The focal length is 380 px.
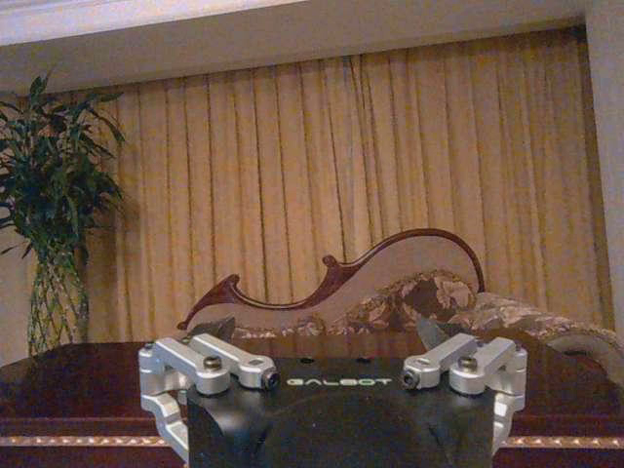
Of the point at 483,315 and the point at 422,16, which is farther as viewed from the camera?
the point at 422,16

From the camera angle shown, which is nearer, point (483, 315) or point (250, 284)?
point (483, 315)

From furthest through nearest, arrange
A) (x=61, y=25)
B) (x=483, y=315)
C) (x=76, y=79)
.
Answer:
(x=76, y=79)
(x=61, y=25)
(x=483, y=315)

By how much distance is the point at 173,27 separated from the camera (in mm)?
2066

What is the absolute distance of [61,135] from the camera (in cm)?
236.3

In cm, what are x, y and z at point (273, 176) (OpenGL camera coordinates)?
(-24.2, 42.4, -271.6)

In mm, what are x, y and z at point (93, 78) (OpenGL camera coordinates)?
(-1495, 1103, -2632)

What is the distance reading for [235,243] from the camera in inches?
108.15

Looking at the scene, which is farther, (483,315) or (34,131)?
(34,131)

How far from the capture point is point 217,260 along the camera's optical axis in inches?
108.86

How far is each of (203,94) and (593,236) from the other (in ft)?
9.354

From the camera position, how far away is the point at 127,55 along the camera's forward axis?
2341 millimetres

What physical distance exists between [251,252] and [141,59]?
143.8cm

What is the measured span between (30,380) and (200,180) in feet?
7.083

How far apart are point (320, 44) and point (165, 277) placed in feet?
6.356

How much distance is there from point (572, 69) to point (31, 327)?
3.713 metres

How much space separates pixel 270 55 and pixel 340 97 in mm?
552

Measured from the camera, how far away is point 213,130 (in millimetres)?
2779

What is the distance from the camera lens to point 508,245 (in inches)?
99.66

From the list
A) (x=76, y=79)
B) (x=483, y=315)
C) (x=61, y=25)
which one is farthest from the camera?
(x=76, y=79)

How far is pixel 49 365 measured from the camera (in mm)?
854

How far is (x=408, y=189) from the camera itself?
8.577 feet

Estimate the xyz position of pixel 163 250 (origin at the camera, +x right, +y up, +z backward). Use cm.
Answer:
(-106.6, -10.1, -281.1)
